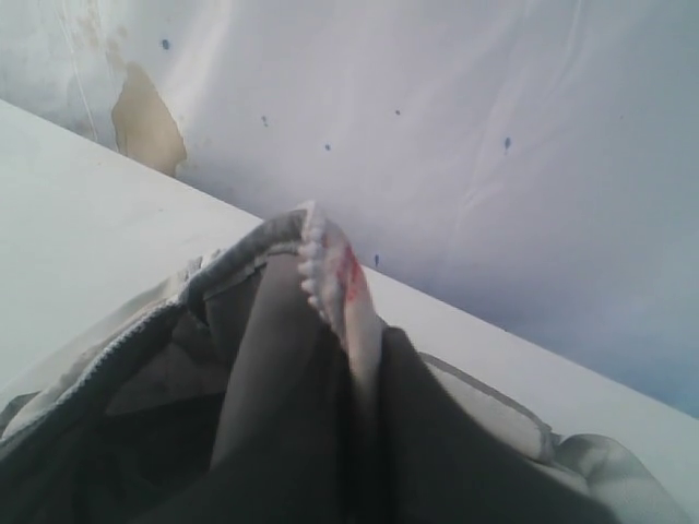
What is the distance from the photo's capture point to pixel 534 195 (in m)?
0.472

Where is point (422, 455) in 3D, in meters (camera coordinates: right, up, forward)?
(0.010, -0.028, 0.070)

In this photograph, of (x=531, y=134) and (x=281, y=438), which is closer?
(x=281, y=438)

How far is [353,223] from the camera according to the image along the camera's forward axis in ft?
1.937

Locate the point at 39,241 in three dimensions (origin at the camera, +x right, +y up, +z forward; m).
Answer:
(-0.297, -0.004, 0.523)

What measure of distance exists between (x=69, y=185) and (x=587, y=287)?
544mm

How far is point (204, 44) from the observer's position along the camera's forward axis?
54.2 cm

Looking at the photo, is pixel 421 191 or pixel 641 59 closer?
pixel 641 59

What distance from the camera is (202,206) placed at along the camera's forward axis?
598 millimetres

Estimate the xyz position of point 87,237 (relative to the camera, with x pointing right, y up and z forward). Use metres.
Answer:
(-0.258, 0.000, 0.538)

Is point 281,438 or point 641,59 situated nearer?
point 281,438

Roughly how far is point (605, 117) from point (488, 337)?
21.8 centimetres

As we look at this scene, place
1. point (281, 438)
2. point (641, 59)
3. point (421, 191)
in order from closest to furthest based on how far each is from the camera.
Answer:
point (281, 438), point (641, 59), point (421, 191)

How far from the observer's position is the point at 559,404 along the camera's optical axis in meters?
0.464

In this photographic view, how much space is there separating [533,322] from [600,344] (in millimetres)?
64

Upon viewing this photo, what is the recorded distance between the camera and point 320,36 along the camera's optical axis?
479 mm

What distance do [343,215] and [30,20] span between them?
16.95 inches

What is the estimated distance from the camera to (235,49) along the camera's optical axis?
0.529m

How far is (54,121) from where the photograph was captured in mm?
719

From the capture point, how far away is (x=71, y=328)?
0.452 m

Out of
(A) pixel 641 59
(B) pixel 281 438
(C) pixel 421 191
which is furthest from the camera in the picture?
(C) pixel 421 191

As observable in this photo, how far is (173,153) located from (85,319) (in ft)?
0.849

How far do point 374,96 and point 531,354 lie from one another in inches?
10.92
